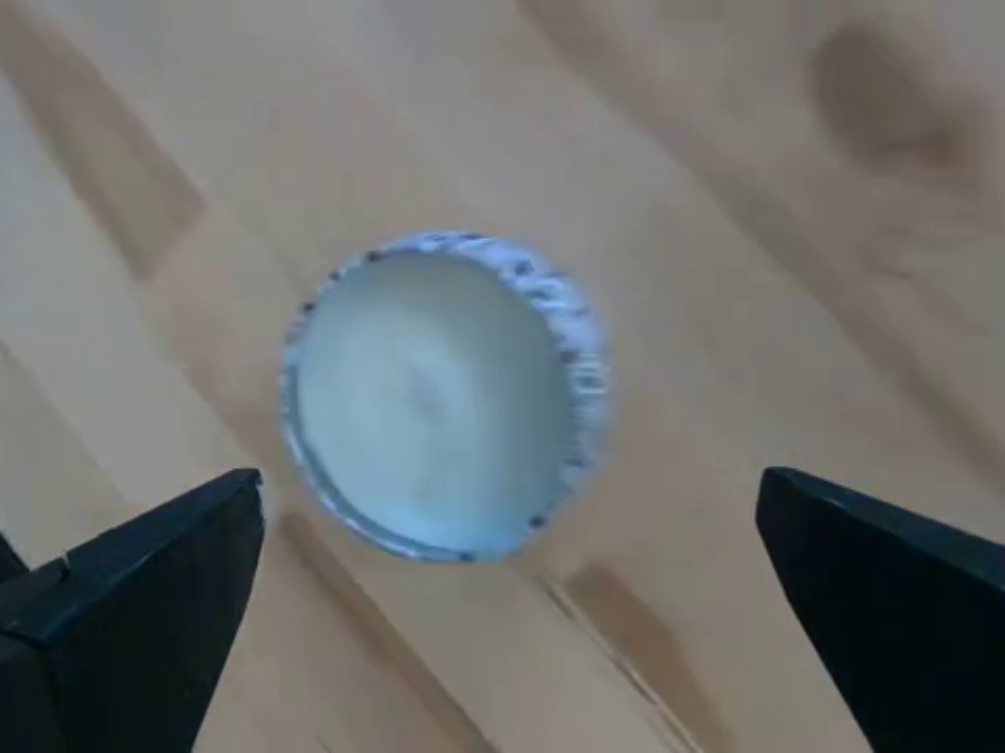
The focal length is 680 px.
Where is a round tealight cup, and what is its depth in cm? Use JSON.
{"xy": [444, 408], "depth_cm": 13.0}
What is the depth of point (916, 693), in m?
0.08
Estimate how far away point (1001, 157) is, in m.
0.12
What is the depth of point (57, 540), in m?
0.21
